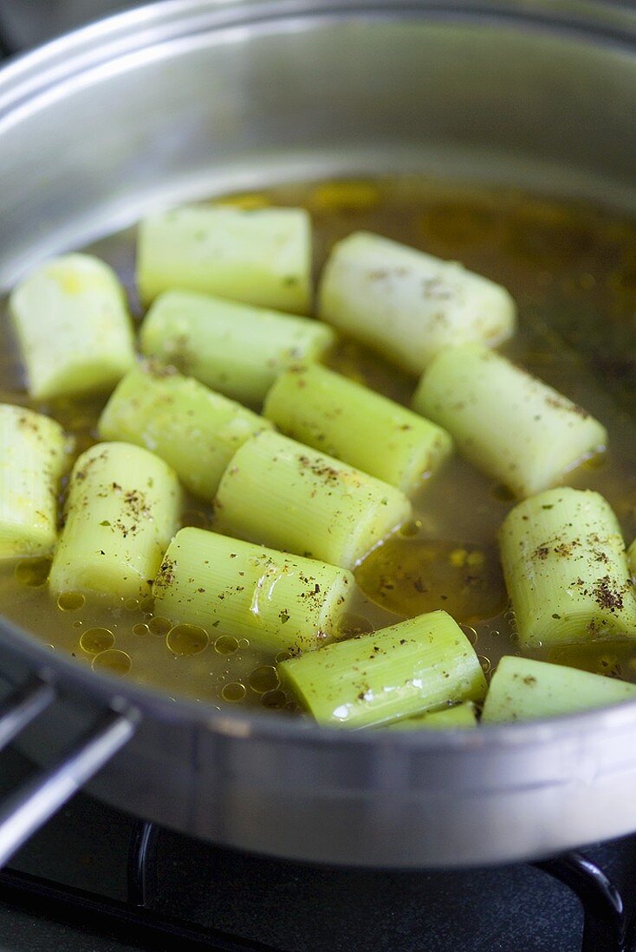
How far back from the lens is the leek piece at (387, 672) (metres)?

Roughly 0.424 metres.

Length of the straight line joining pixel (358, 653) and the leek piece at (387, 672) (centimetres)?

Roughly 1.1 centimetres.

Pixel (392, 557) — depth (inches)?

Roughly 18.9 inches.

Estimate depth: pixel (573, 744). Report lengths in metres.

Roughly 0.359 metres.

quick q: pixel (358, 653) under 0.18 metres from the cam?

No.

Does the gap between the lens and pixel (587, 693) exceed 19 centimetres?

Yes.

